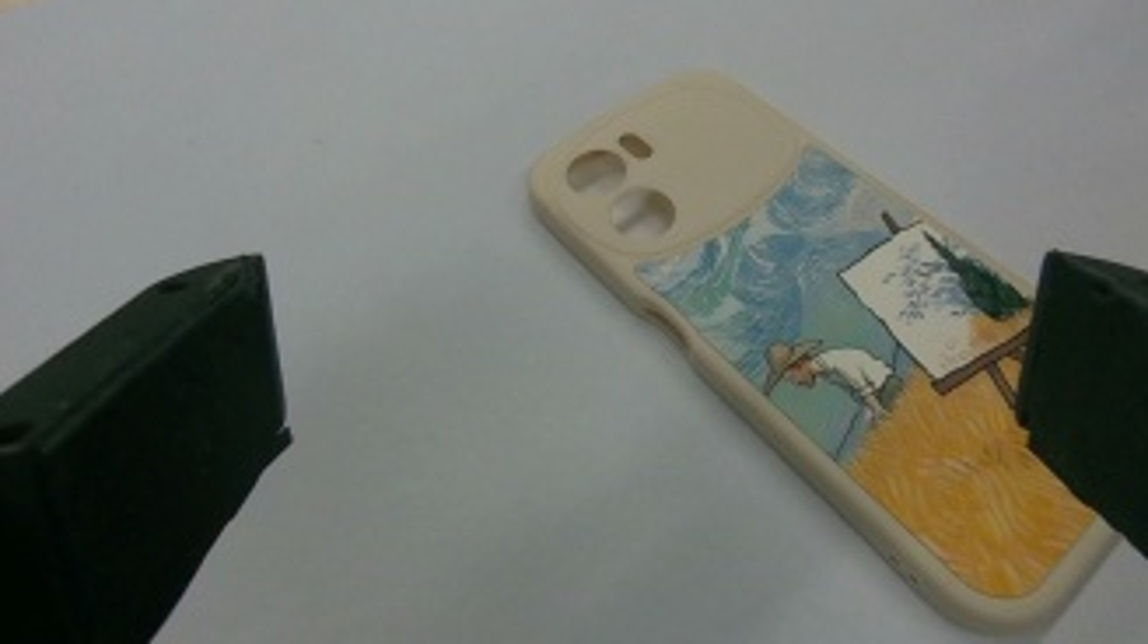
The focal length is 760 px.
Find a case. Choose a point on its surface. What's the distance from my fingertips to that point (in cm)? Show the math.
Where the fingertips would meet: at (653, 275), depth ≈ 11.4 cm
Case: at (827, 330), depth ≈ 19.4 cm
Ahead = object depth - fingertip depth = 19.4 - 11.4 = 8.0 cm
Right of the fingertips ≈ 5.2 cm
Down from the fingertips ≈ 2.0 cm
Straight-line distance = sqrt(ahead^2 + right^2 + down^2) = sqrt(8.0^2 + 5.2^2 + 2.0^2) = 9.7 cm
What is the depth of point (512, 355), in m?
0.20
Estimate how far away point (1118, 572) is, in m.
0.17
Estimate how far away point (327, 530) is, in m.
0.18
